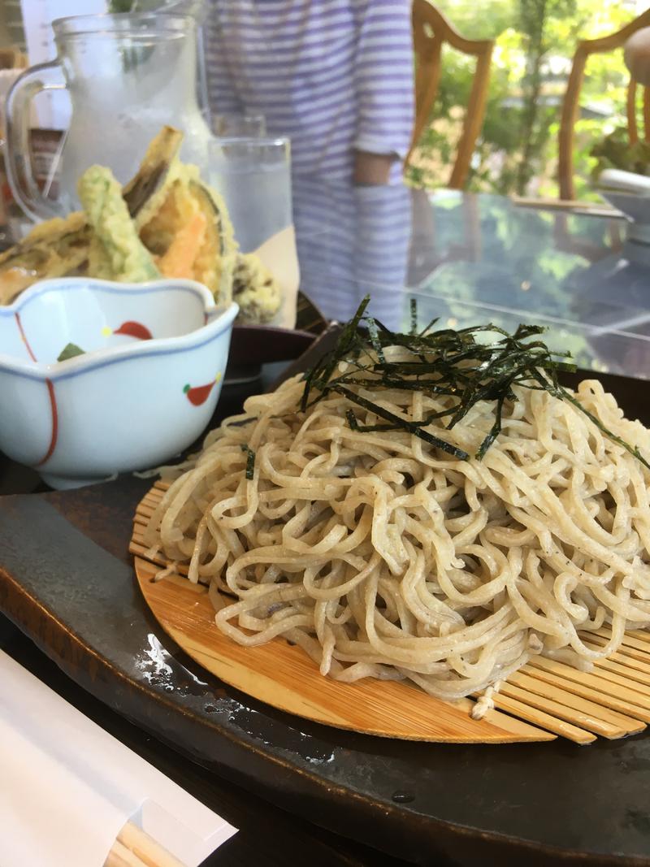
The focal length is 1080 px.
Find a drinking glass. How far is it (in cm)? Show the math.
Pixel: (253, 185)
Edge pixels: (242, 136), (265, 240)
Apparent size = sqrt((265 - 242)**2 + (240 - 136)**2) = 107 px
Physical size ~ 8.3 cm
Depth = focal length * physical size / apparent size = 1080 * 8.3 / 107 = 83.8 cm
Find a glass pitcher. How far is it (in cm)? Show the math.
Pixel: (108, 101)
Edge pixels: (11, 188), (195, 23)
Apparent size = sqrt((195 - 11)**2 + (188 - 23)**2) = 247 px
Physical size ~ 17.8 cm
Depth = focal length * physical size / apparent size = 1080 * 17.8 / 247 = 77.8 cm
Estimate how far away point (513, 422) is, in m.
0.540
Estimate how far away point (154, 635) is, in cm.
50.8
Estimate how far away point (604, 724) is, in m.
0.472
